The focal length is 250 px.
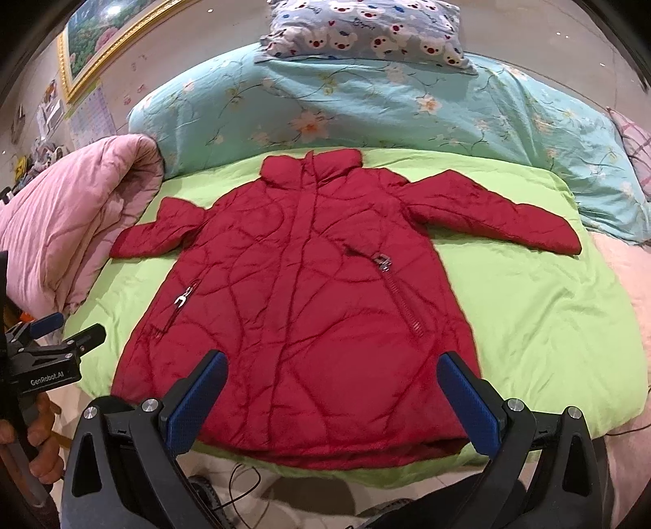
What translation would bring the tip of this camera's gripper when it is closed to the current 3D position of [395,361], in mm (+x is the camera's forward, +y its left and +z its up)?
(99, -62, -44)

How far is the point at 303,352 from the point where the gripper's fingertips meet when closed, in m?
0.157

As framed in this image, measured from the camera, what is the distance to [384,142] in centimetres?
60.5

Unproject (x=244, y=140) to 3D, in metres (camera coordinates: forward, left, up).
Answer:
(0.633, 0.252, 0.407)

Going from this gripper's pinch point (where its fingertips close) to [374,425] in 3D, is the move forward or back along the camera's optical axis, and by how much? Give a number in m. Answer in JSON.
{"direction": "forward", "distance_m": 0.065}

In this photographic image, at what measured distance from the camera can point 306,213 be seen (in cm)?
50.3

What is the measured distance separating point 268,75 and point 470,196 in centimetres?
57.3

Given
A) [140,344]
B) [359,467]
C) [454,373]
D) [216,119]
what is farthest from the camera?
[216,119]

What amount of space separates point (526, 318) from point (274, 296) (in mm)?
371

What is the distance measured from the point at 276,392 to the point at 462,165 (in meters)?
0.672

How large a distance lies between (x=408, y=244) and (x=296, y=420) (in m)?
0.299

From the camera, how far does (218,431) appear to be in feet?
0.768

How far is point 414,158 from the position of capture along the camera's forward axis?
1.928ft

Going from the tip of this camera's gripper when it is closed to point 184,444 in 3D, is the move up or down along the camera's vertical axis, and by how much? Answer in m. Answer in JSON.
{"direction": "down", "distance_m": 0.023}

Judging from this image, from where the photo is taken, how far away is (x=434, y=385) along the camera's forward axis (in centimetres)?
19.5

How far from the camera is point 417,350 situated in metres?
0.236

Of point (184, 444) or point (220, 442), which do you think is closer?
point (184, 444)

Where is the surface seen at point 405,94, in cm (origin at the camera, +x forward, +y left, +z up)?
(50.6, -19.9, 48.4)

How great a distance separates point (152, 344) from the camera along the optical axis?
0.312m

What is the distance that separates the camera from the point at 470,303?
31.7cm

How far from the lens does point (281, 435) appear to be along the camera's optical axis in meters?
0.216

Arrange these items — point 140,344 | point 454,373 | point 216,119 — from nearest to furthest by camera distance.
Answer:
point 454,373
point 140,344
point 216,119

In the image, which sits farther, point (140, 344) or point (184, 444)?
point (140, 344)

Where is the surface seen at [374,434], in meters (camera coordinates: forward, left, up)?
(0.191, -0.040, -0.140)

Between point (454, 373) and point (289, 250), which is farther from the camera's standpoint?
point (289, 250)

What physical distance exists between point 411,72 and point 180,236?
2.324 feet

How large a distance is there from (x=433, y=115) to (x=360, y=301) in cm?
56.3
